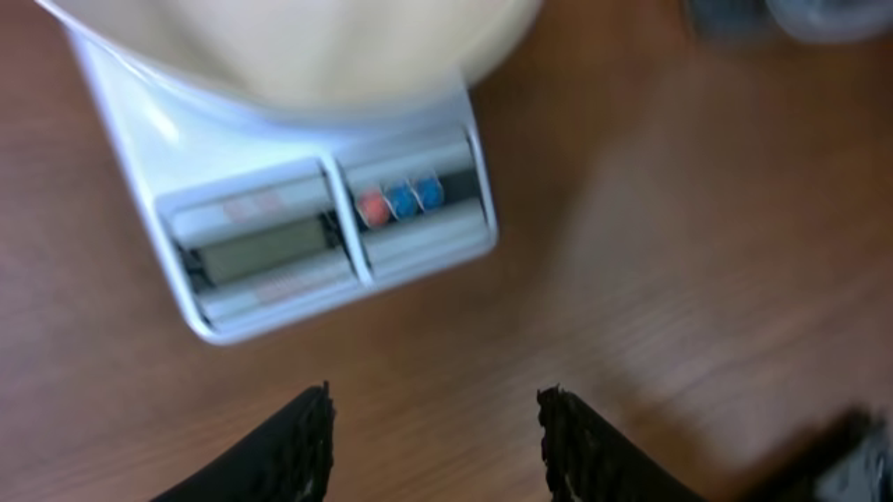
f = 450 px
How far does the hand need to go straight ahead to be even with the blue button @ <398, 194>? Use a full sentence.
The approach depth from the fingertips to the blue button @ <398, 194> is about 13.6 cm.
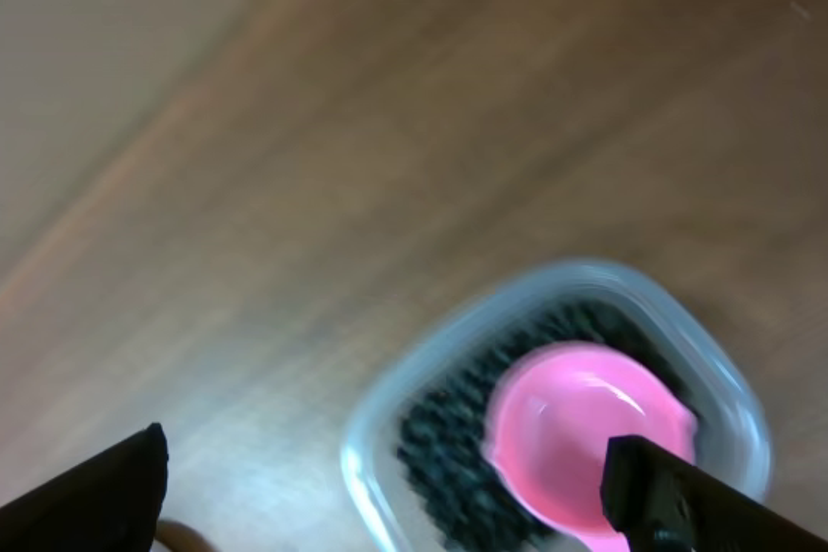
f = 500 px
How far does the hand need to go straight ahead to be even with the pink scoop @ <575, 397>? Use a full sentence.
The approach depth from the fingertips to the pink scoop @ <575, 397> is about 10.8 cm.
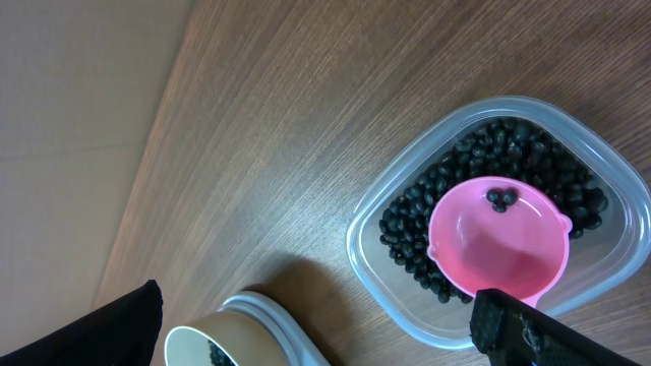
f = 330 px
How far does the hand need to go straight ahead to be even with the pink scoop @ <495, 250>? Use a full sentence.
The approach depth from the fingertips to the pink scoop @ <495, 250> is about 10.5 cm.
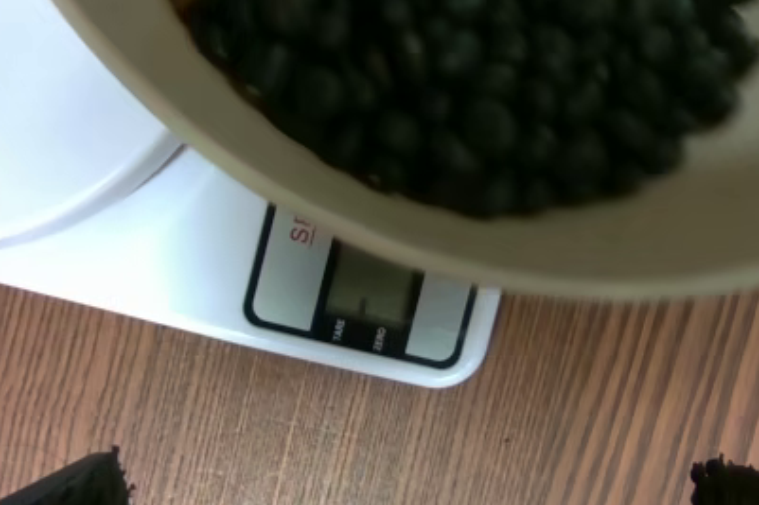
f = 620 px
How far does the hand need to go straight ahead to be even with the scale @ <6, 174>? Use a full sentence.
The approach depth from the fingertips to the scale @ <6, 174> is about 6.2 cm.
